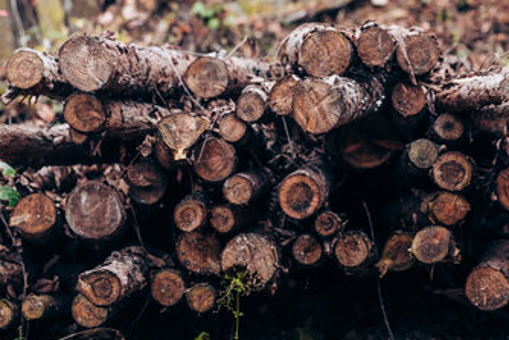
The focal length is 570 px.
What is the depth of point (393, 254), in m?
3.434
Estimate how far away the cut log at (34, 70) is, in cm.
292.2
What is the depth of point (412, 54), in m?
3.236
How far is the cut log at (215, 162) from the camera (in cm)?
329.7
